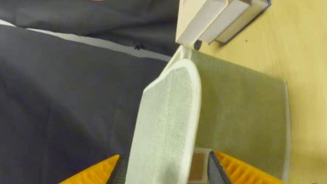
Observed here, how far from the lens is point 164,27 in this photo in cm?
84.6

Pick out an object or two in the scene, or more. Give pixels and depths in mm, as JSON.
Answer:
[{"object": "storage box", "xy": [249, 107], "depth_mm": 199}]

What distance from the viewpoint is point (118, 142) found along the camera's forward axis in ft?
3.033

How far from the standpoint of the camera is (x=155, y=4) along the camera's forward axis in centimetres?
72.0

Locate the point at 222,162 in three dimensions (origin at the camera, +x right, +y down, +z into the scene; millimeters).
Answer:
(39, 55, 125)

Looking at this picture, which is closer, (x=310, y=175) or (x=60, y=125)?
(x=310, y=175)

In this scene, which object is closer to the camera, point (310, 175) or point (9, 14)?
point (310, 175)

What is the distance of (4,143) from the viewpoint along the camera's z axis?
80.3 centimetres

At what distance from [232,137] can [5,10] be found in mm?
1334

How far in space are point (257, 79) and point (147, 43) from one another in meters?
0.823

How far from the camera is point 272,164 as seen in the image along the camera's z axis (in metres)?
0.191

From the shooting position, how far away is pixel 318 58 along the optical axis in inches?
7.86

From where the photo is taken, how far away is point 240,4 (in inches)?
12.12

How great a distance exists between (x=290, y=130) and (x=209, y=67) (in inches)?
5.90

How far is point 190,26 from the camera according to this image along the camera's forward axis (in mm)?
383

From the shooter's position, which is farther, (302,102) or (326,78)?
(302,102)

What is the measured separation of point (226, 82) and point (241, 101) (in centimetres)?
2.8

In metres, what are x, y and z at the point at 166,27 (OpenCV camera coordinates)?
(0.015, -0.323, 0.844)
